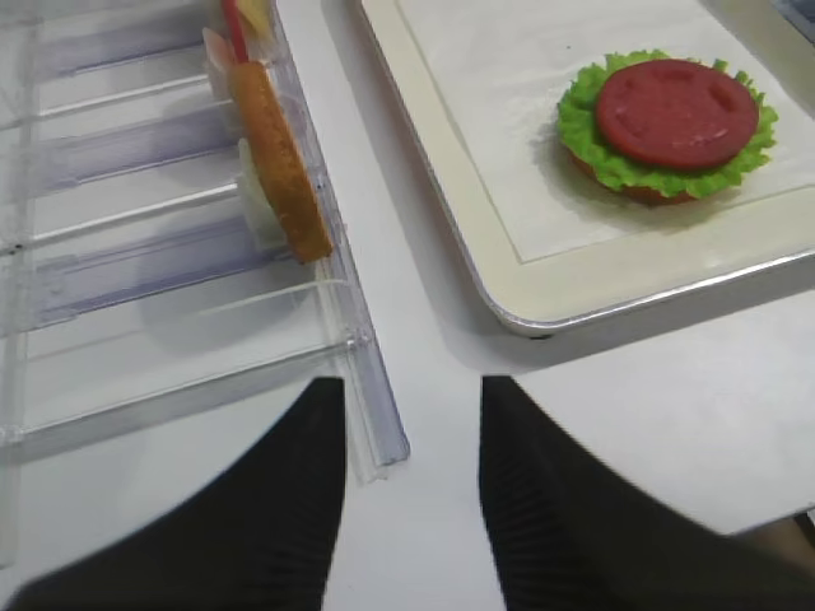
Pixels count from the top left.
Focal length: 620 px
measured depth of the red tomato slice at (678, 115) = 34.6 cm.
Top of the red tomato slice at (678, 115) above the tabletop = 3.4 cm.
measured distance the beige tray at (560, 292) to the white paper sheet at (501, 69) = 17.4 cm.
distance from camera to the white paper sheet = 41.6 cm.
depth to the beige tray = 32.3 cm.
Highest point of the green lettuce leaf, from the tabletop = 2.5 cm.
